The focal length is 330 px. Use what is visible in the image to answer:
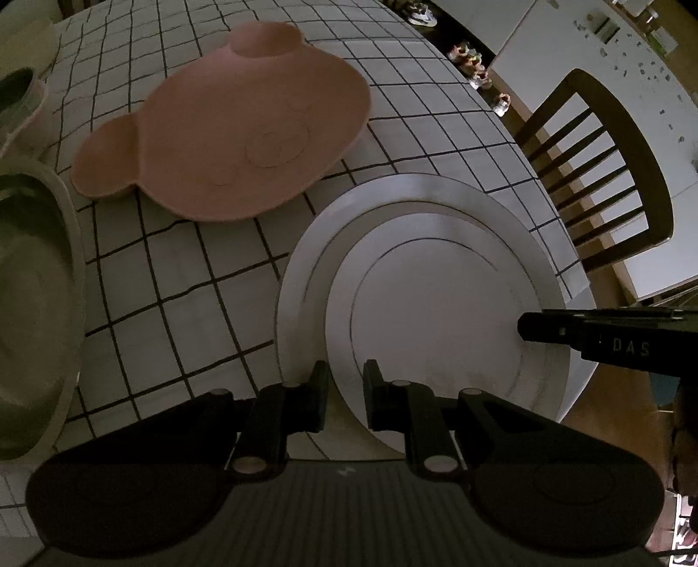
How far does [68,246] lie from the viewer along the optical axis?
137 mm

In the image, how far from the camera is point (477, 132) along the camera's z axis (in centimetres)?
28.6

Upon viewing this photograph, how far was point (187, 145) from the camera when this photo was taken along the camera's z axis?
0.20 metres

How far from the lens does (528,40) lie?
1.21 m

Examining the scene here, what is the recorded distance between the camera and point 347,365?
167 mm

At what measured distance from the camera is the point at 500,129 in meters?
0.30

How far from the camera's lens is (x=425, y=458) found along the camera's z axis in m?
0.06

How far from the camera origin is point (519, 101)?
4.915 feet

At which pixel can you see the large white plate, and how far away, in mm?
(305,279), 174 mm

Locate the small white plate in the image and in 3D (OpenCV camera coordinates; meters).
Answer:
(436, 314), at (0.054, 0.015, 0.191)

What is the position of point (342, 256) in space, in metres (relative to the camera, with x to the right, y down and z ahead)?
(-0.002, -0.019, 0.183)

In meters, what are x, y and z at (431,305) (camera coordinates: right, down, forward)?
(0.051, 0.009, 0.192)

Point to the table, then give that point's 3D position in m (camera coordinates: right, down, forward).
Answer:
(183, 279), at (-0.101, -0.007, 0.183)

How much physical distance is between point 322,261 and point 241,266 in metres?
0.05

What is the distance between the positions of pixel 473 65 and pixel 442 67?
170.0 cm

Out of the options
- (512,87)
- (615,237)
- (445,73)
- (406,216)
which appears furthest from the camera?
(512,87)

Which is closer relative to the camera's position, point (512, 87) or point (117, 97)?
point (117, 97)

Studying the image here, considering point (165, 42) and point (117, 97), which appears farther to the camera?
point (165, 42)

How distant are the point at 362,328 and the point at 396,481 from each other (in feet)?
0.41

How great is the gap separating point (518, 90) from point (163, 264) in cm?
208.5
